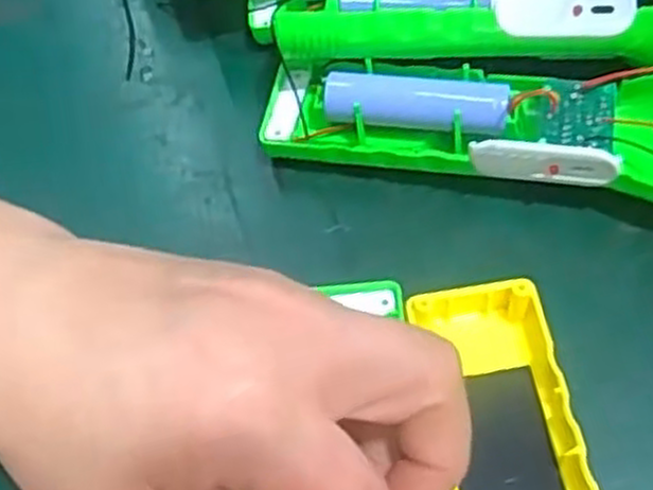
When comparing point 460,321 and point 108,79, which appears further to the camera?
point 108,79

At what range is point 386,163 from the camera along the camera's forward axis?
0.993ft

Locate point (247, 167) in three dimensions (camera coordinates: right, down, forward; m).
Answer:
(-0.030, -0.030, 0.322)

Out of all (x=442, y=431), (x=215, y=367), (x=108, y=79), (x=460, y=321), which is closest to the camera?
(x=215, y=367)

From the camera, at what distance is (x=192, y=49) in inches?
14.05

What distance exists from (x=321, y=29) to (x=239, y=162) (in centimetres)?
6.1

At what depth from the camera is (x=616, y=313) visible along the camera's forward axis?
0.281 m

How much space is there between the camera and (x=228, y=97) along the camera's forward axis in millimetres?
341

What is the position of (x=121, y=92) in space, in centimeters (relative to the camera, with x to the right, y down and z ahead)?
(-8.4, -6.3, 34.8)

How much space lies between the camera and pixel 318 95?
305 millimetres

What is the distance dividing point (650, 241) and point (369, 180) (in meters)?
0.104

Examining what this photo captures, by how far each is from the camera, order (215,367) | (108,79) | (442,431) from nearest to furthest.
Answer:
(215,367), (442,431), (108,79)

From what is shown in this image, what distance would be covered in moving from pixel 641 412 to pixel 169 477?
6.40 inches

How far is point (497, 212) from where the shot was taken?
0.305 m

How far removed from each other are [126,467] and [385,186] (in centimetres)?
17.0

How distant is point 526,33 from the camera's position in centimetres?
29.6

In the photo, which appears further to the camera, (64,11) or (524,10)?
(64,11)

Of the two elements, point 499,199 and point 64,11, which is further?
point 64,11

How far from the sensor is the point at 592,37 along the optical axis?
11.66 inches

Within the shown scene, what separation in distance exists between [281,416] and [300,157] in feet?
0.524

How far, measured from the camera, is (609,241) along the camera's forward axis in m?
0.295

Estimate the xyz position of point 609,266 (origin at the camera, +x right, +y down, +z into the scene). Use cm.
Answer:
(9.9, 0.8, 29.0)

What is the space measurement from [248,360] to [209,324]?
1.2 centimetres
